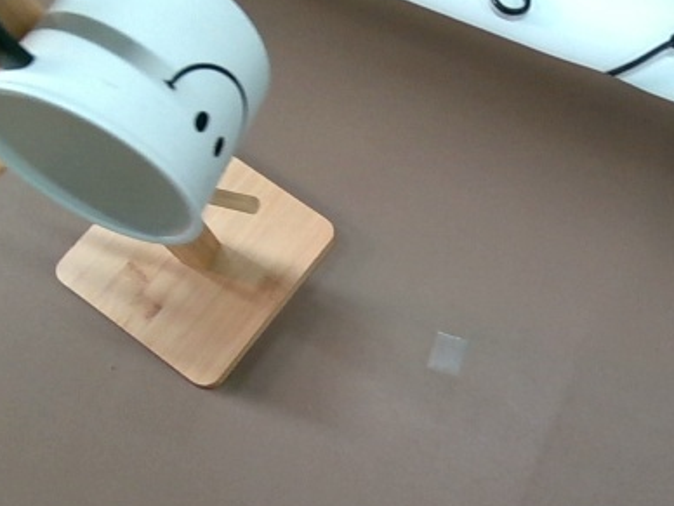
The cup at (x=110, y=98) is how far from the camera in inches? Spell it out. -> Ten inches.
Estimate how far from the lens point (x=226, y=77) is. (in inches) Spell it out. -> Eleven inches.
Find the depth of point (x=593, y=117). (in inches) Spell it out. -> Twenty-two inches.
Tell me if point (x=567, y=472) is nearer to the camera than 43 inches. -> Yes.
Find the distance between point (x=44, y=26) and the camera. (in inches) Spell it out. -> Eleven inches.
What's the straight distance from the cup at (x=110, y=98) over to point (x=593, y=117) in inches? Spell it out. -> Seventeen inches.
